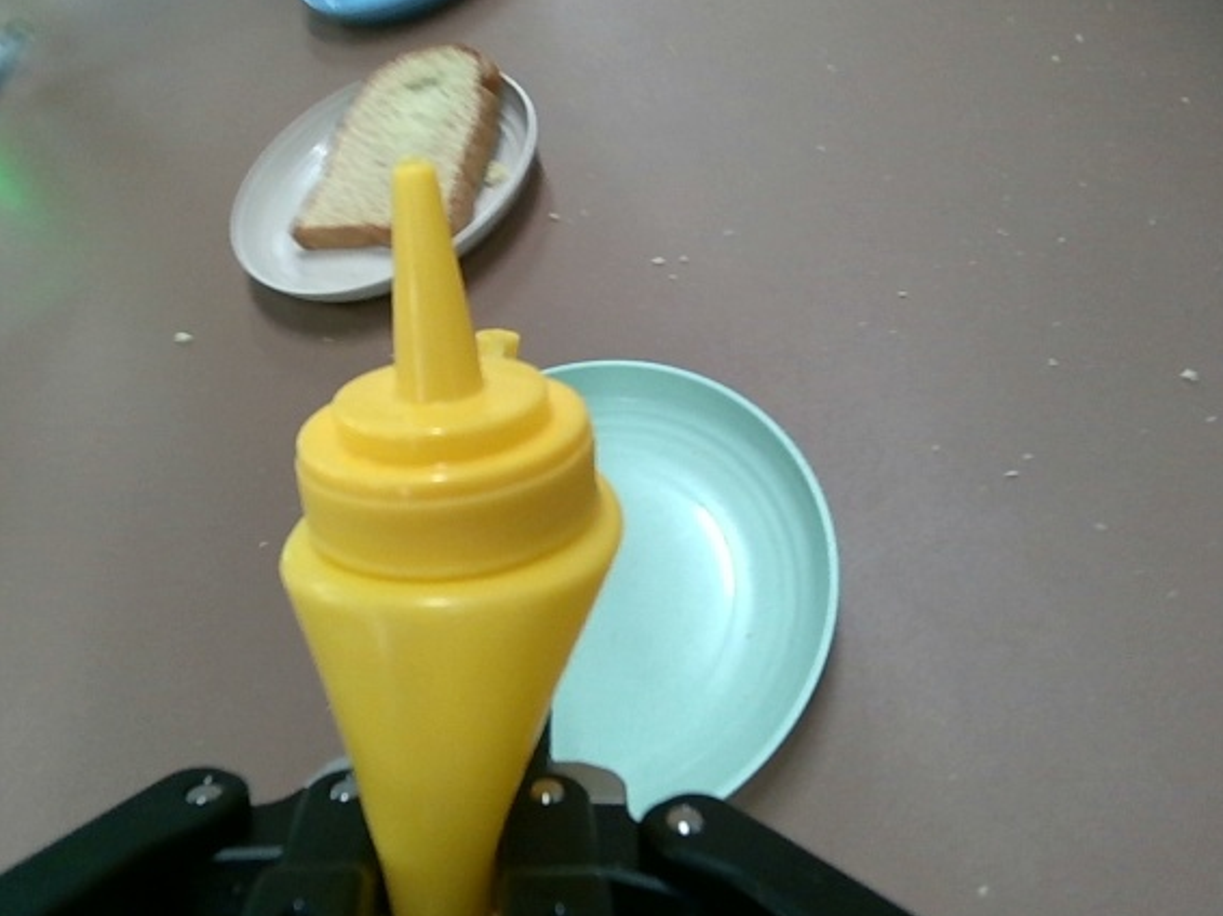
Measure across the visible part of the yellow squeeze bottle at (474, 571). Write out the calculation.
True span ≈ 3.5 cm
Edge pixels: (302, 516), (588, 608)
Apparent span = √((588 − 302)² + (608 − 516)²) = 300 px
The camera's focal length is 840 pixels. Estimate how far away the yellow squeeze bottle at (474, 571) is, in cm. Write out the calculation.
Depth = focal length × true span / apparent span = 840 × 3.5 / 300 = 9.8 cm
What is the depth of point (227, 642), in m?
0.384
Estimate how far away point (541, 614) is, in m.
0.095
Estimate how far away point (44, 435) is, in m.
0.503
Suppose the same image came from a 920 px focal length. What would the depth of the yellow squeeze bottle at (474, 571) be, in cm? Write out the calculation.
Depth = focal length × true span / apparent span = 920 × 3.5 / 300 = 10.7 cm
